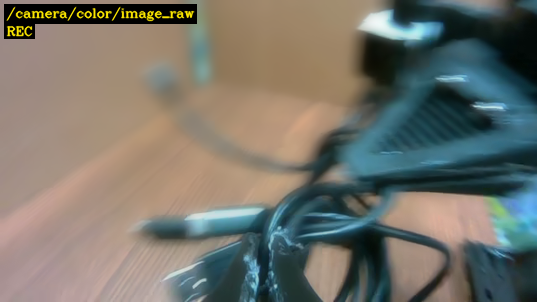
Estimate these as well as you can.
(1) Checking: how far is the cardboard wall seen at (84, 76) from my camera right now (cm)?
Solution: 55 centimeters
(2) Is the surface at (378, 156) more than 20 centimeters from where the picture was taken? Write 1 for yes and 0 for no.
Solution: 0
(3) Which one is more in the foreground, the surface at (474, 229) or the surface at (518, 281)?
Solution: The surface at (518, 281)
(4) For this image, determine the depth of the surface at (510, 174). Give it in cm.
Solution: 11 centimeters
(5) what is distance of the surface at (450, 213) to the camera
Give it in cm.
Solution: 49 centimeters
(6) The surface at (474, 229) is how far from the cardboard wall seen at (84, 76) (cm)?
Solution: 80 centimeters
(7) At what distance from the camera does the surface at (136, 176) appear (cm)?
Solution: 56 centimeters
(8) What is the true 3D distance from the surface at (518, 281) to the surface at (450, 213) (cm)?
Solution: 25 centimeters
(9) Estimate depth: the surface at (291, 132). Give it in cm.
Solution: 70 centimeters
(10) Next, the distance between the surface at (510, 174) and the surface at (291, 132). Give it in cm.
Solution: 60 centimeters
